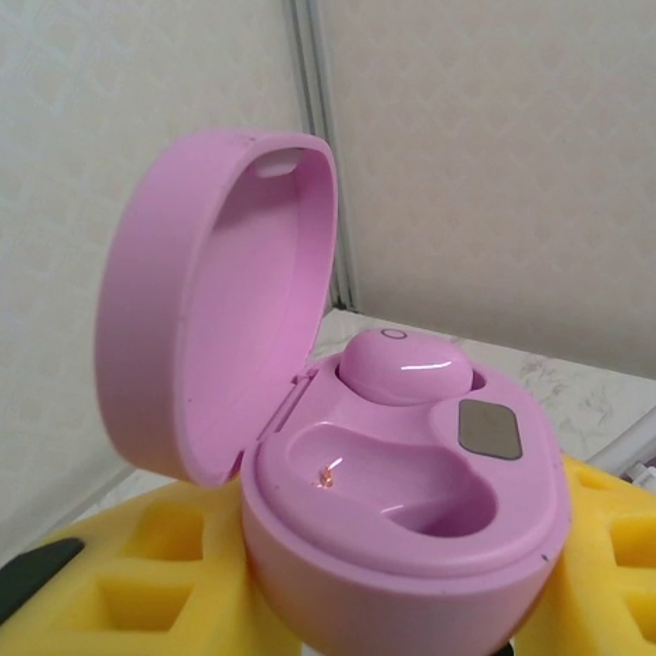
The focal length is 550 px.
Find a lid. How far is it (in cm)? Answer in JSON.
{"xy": [213, 297], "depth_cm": 7.1}
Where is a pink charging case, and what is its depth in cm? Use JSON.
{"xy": [407, 508], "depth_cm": 6.4}
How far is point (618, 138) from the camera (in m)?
0.65
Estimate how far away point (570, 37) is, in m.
0.62
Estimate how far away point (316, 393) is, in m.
0.08
